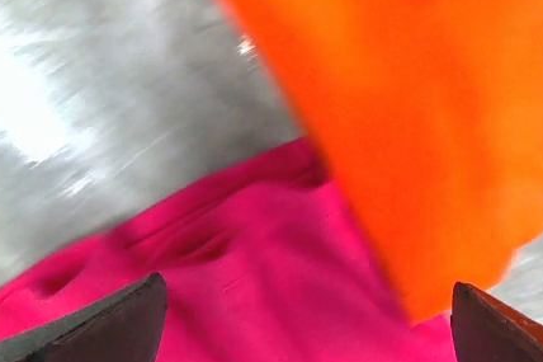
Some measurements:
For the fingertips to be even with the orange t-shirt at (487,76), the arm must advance 6 cm.
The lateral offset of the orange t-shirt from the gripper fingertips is 6 cm to the right.
